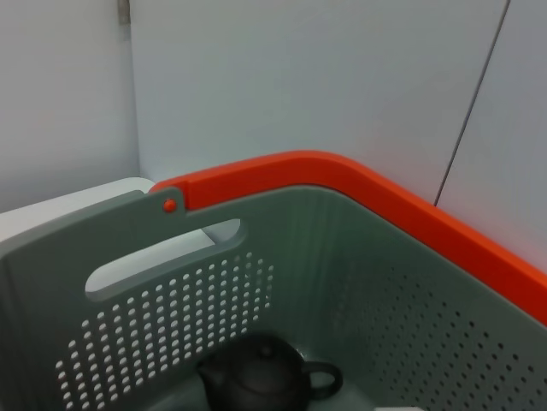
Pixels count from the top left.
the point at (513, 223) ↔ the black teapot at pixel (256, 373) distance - 8 inches.
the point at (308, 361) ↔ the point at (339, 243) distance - 4 inches.
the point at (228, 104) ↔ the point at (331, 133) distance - 5 inches.
